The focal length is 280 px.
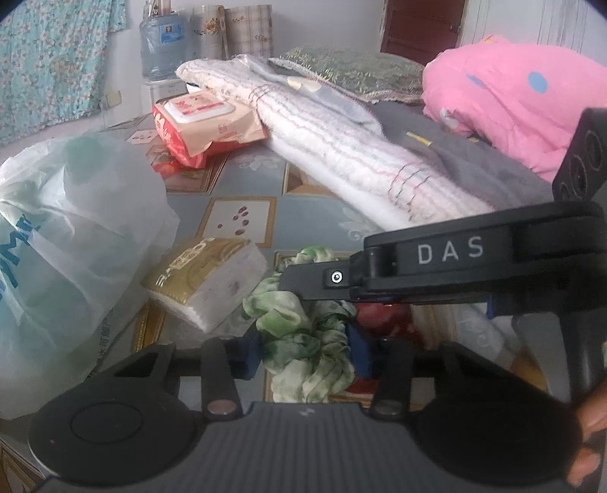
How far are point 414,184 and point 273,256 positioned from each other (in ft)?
0.435

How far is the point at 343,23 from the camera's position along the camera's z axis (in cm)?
171.0

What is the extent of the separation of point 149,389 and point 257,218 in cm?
20.3

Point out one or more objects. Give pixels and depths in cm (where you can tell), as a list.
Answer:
- gold tissue pack (209, 281)
- patterned bed cover (266, 171): 30.4 cm
- red wipes pack (205, 121): 29.2 cm
- pink quilt (512, 95): 40.5 cm
- white plastic bag (68, 235): 12.3 cm
- green-and-white scrunched cloth (304, 338): 12.7 cm

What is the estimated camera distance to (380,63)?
0.555 meters

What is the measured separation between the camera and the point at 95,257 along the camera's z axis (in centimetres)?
13.6

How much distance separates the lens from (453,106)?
386mm

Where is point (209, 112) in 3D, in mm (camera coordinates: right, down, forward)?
(-120, -184, 307)

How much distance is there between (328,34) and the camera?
172.1cm

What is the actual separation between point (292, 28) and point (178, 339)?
2.162m

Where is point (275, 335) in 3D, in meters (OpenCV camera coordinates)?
(-0.015, 0.034, 0.128)

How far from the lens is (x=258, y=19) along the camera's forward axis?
1.220m

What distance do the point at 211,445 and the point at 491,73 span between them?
2.290 feet

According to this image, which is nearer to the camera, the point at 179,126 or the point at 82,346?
the point at 82,346

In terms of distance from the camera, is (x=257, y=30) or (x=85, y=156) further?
(x=257, y=30)

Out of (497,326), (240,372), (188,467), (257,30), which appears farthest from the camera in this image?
(257,30)

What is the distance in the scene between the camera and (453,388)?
66 millimetres

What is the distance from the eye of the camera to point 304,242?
236 mm
